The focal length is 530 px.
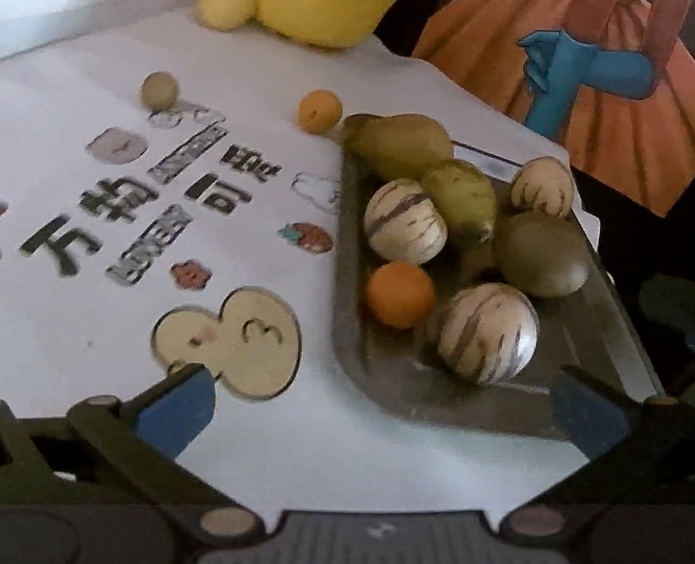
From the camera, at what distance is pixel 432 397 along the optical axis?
0.781ft

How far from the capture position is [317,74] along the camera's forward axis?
50.3cm

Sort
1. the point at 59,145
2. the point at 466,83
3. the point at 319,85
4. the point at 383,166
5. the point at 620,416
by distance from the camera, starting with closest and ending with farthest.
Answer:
1. the point at 620,416
2. the point at 59,145
3. the point at 383,166
4. the point at 319,85
5. the point at 466,83

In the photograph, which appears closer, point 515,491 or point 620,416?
point 620,416

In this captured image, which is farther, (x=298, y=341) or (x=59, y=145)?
(x=59, y=145)

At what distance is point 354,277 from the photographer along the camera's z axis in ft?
0.863

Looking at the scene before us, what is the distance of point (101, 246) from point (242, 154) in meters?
0.135

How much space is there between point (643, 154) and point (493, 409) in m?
0.859

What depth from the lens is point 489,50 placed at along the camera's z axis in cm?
84.5

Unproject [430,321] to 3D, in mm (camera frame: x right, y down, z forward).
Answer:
(44, 21, 279)

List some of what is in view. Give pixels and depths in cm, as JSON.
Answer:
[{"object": "orange", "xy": [401, 293], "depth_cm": 25.5}, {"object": "brown kiwi", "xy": [541, 254], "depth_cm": 30.8}, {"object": "lemon", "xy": [227, 5], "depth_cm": 47.9}, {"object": "small brown fruit", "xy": [159, 90], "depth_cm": 32.4}, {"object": "white tablecloth", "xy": [23, 190], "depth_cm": 22.9}, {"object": "grey metal tray", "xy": [357, 361], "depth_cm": 22.3}]

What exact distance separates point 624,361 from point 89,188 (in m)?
0.334

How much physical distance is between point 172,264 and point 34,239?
0.069m

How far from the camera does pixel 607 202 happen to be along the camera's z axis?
0.950 metres

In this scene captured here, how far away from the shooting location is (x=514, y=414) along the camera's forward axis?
23.9 cm

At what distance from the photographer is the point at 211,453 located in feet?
0.586

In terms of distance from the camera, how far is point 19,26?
0.295 meters

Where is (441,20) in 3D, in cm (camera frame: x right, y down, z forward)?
(16.2, -46.1, 83.7)
